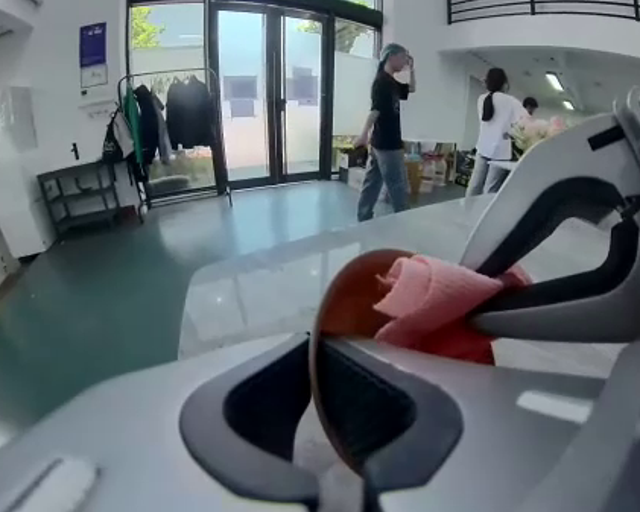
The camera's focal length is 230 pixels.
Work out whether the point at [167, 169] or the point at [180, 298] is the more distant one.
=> point at [167, 169]
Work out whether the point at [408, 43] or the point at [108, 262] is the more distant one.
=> point at [408, 43]
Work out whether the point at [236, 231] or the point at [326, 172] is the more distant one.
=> point at [326, 172]
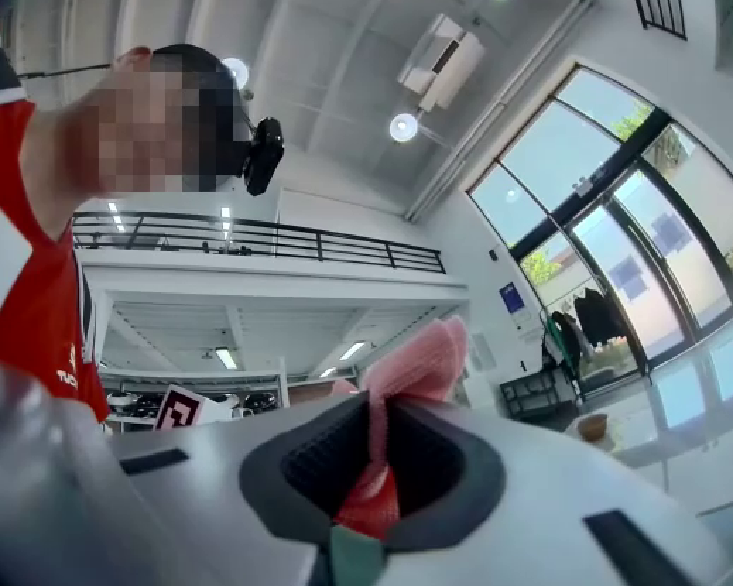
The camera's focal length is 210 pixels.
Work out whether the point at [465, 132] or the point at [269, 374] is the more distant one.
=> point at [465, 132]
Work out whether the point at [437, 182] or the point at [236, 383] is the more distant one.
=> point at [437, 182]
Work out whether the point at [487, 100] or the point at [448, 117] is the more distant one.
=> point at [448, 117]
